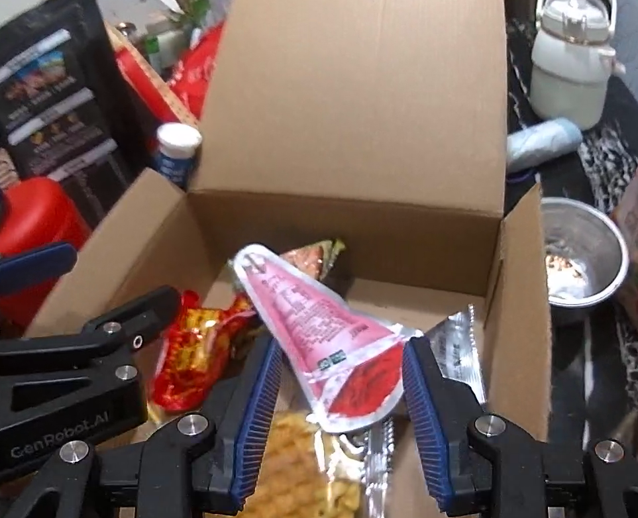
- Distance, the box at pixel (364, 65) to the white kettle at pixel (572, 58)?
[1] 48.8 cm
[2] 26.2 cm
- 2
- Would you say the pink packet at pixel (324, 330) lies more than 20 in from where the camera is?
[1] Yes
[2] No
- 2
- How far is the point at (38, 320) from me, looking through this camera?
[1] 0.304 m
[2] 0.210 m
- 2
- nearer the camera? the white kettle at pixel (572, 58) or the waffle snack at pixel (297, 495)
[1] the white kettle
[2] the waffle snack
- 2
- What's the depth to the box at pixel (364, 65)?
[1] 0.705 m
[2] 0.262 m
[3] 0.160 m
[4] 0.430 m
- 2
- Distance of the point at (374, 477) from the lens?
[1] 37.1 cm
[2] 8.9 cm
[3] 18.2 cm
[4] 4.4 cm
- 3
